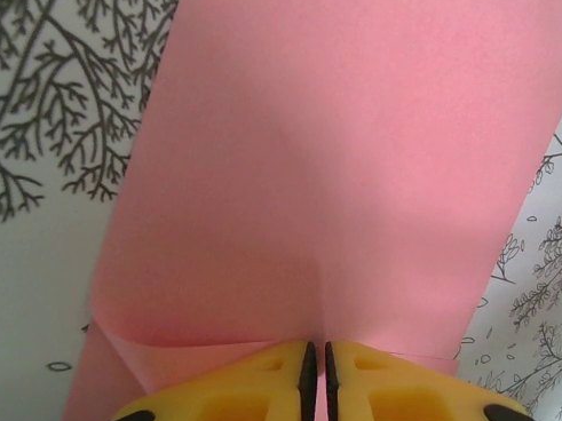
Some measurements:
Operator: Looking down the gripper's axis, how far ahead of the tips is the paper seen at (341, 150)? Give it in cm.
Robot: 0.8 centimetres along the approach axis.
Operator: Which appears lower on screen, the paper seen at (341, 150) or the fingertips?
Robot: The fingertips are lower in the camera image.
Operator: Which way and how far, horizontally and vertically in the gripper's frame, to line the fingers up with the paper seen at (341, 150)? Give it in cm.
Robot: Move the gripper 0.4 centimetres to the right and 4.4 centimetres up.
